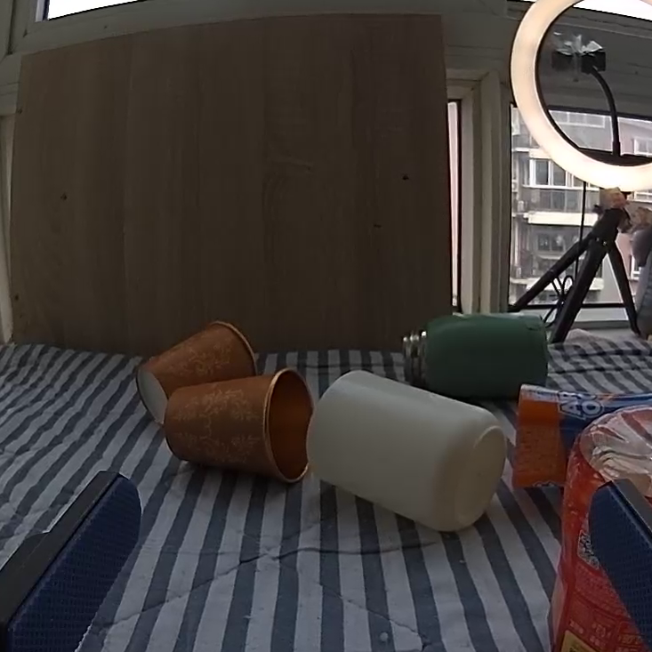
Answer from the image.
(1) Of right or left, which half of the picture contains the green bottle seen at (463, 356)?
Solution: right
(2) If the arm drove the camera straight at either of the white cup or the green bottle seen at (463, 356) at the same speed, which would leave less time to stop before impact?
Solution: the white cup
